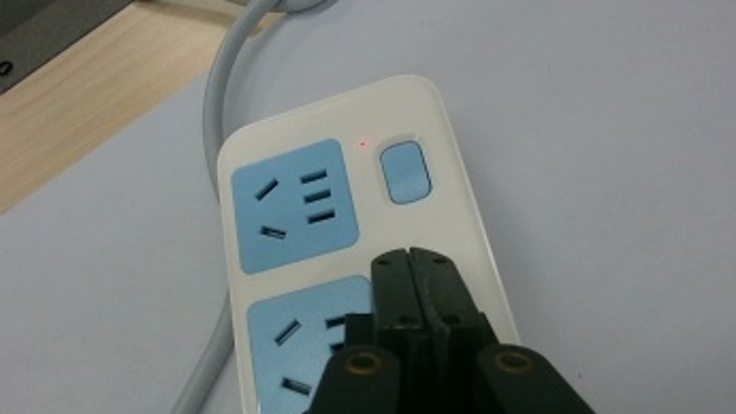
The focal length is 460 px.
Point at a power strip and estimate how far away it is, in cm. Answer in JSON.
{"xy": [346, 214], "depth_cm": 12.7}
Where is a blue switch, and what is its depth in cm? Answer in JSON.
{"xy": [404, 169], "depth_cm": 12.8}
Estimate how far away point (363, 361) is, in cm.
7.3
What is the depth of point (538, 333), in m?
0.135
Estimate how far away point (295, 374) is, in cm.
11.6
